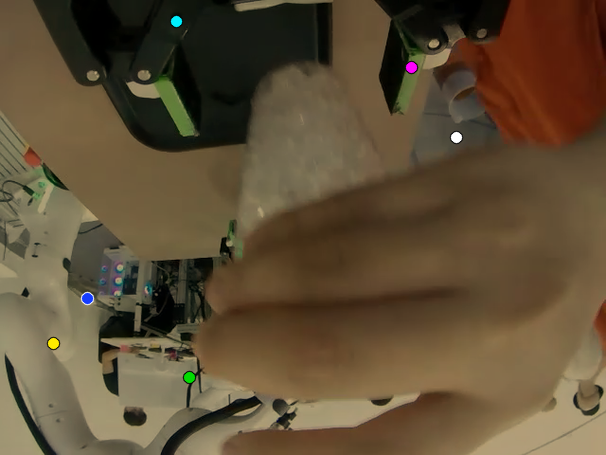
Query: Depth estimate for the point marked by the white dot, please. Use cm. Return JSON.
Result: {"value_cm": 175.3}
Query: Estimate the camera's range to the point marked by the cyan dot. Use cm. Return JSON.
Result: {"value_cm": 7.6}
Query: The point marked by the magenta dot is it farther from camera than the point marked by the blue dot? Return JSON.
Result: {"value": false}
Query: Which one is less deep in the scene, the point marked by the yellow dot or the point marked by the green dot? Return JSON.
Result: {"value": "point marked by the yellow dot"}
